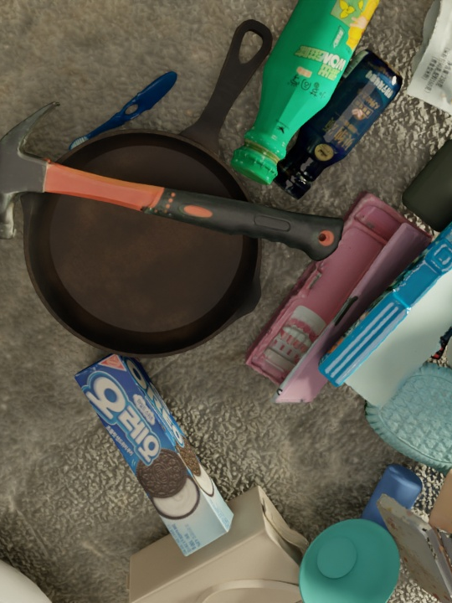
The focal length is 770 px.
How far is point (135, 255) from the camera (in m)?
0.747
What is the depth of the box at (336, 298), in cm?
80.1
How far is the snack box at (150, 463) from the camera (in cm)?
81.9
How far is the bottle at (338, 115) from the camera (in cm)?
76.4
